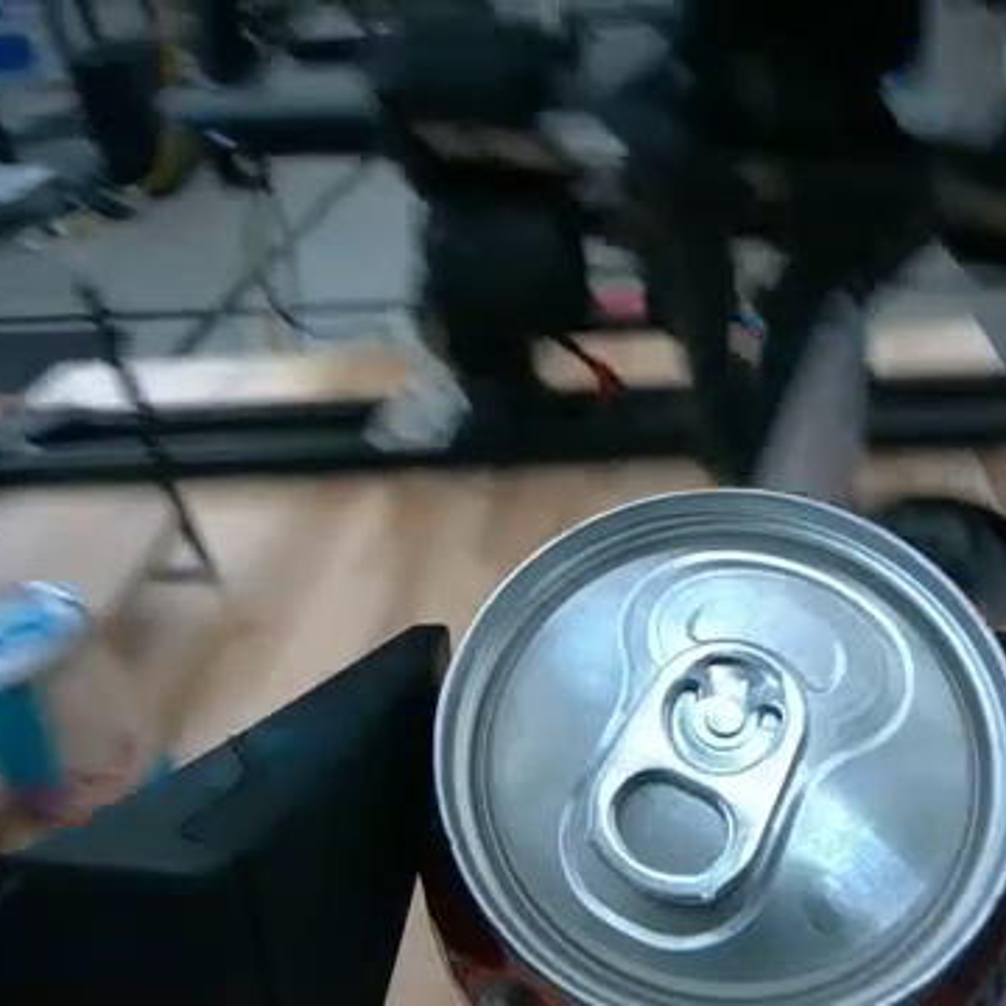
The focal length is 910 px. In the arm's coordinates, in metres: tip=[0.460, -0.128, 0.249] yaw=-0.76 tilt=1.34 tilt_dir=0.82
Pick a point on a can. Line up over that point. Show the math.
Can: at (736, 741)
Spot straight below the gripper: (720, 669)
Error right in the picture ~ -0.001 m
Error up in the picture ~ -0.024 m
Picture right, in the arm's axes = (cos(yaw), sin(yaw)) = (cos(-0.76), sin(-0.76)) = (0.725, -0.689)
Picture up, in the arm's axes = (-sin(yaw), cos(yaw)) = (0.689, 0.725)
Move = error right * picture right + error up * picture up = -0.001 * (0.725, -0.689) + (-0.024) * (0.689, 0.725) = (-0.017, -0.017) m
New position = tip + move = (0.460, -0.128) + (-0.017, -0.017) = (0.443, -0.145) m
Distance to move = sqrt((-0.017)**2 + (-0.017)**2) = 0.024 m
Lined up to begin with (within 0.02 m)? 0.024 >= 0.02, so no
